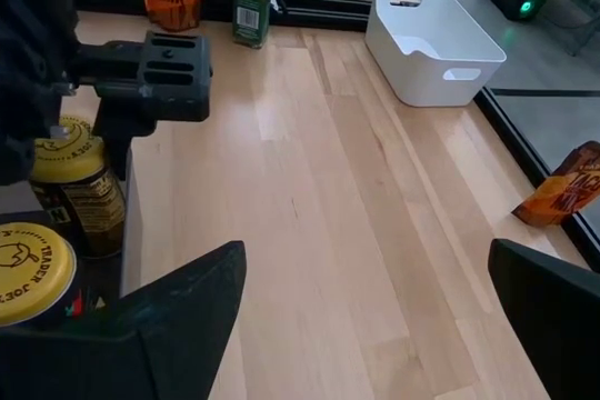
Operator: To carry the yellow lid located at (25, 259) over to the taco seasoning packet located at (595, 166), should the arm head toward the left side of the frame? Format: JSON
Robot: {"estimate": "no"}
Operator: With image x growing to the right, if the target is the yellow lid and the gripper is at the taco seasoning packet located at (595, 166), is the error (target x minus gripper x) negative or positive? Format: JSON
Robot: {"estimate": "negative"}
Operator: If objects in the photo were listed from top to bottom, which of the yellow lid or the yellow-lidded spice jar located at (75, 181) would come earlier? Format: JSON
Robot: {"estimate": "the yellow-lidded spice jar"}
Operator: With y measured upward from the image's bottom edge, is the y of the yellow lid greater than the y of the taco seasoning packet located at (595, 166)? Format: JSON
Robot: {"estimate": "no"}
Operator: If something struck the yellow-lidded spice jar on its right as seen in the photo, would the yellow-lidded spice jar move toward the edge or the middle of the frame? Format: JSON
Robot: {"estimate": "the edge"}
